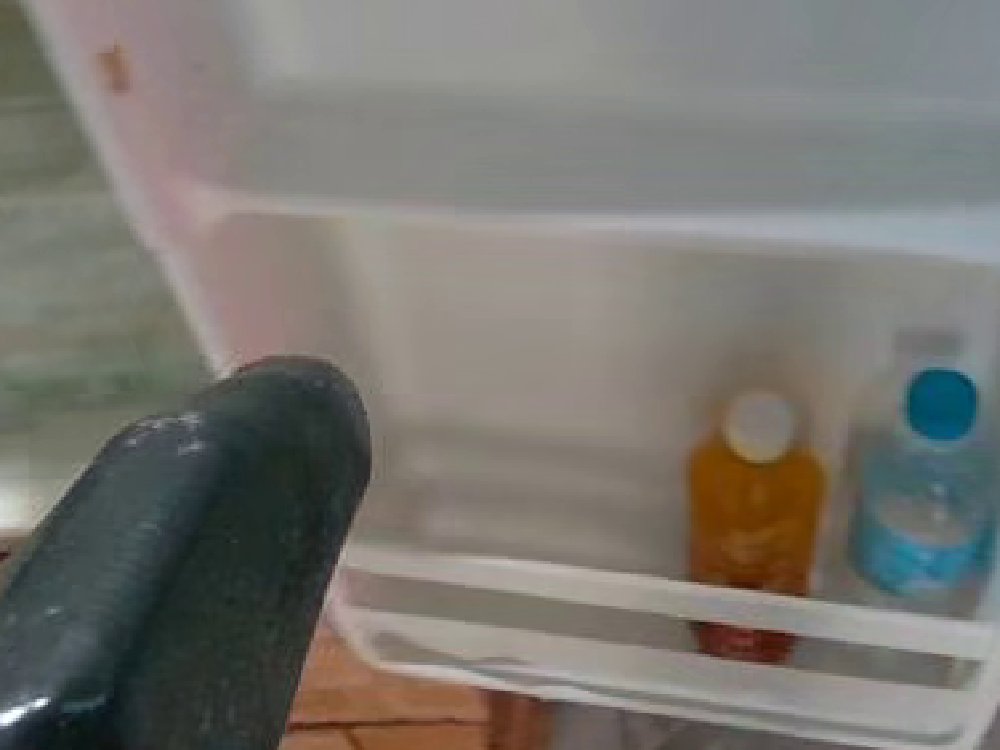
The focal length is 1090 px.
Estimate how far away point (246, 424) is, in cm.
7.9
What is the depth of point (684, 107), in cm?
38.5
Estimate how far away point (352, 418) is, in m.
0.10
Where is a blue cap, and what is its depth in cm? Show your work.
Pixel: (940, 402)
Opposite edges: (905, 404), (977, 404)
Apparent size = 977 - 905 = 72 px
Physical size ≈ 3.0 cm
Depth = focal length × physical size / apparent size = 1090 × 3.0 / 72 = 45.4 cm
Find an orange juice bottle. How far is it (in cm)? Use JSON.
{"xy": [759, 485], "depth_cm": 50.2}
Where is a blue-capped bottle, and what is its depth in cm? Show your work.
Pixel: (929, 490)
Opposite edges: (858, 475), (998, 488)
Apparent size = √((998 - 858)² + (488 - 475)²) = 141 px
Physical size ≈ 6.4 cm
Depth = focal length × physical size / apparent size = 1090 × 6.4 / 141 = 49.5 cm
